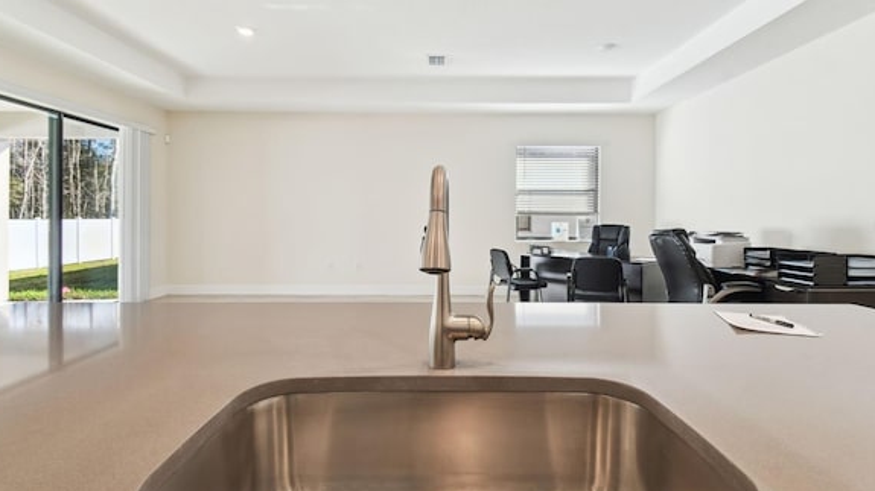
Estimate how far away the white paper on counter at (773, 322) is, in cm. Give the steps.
Opposite edges: (715, 311), (819, 336)
Real span across the line of sight: about 26.4 cm
Span in pixels = sqrt((819 - 715)^2 + (336 - 311)^2) = 107 px
Focal length: about 490 px
Depth = focal length * real span / span in pixels = 490 * 26.4 / 107 = 120.9 cm
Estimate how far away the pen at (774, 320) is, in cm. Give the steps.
Opposite edges: (749, 314), (794, 325)
Real span across the line of sight: about 12.2 cm
Span in pixels = sqrt((794 - 749)^2 + (325 - 314)^2) = 46 px
Depth = focal length * real span / span in pixels = 490 * 12.2 / 46 = 130.0 cm
